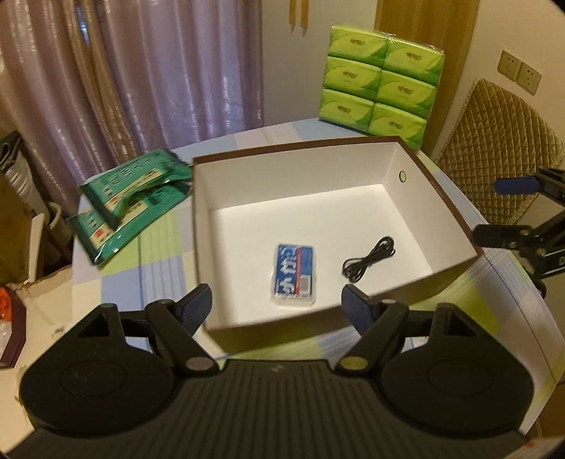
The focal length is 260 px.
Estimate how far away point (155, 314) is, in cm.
8.5
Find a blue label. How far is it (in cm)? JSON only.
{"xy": [293, 274], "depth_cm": 34.0}
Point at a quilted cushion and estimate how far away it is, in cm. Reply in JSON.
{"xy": [495, 137], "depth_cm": 63.8}
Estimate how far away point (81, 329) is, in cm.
6.6
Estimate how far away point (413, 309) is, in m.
0.339
